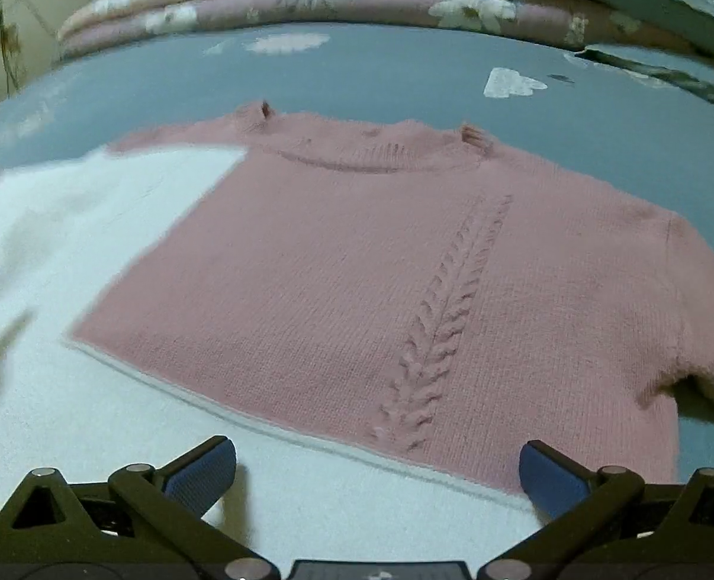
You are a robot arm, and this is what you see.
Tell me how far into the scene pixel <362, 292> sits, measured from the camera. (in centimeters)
Roughly 20.6 centimeters.
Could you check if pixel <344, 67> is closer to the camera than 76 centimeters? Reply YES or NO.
YES.
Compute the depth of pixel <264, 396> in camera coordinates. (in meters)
I'd say 0.168 meters.
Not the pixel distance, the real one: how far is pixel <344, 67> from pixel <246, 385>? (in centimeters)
About 47.3 centimeters apart.
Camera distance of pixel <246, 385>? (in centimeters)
Its depth is about 17.2 centimeters.
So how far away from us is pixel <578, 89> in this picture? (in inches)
18.3 inches, roughly.
